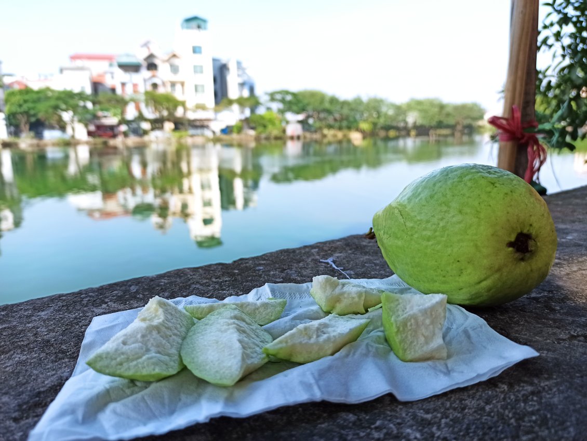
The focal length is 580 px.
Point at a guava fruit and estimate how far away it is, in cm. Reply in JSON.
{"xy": [468, 234], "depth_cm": 28.8}
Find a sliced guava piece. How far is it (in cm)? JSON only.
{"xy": [146, 344], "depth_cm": 28.1}
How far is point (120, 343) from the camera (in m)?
0.281
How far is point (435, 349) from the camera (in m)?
0.283
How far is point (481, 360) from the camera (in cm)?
28.2
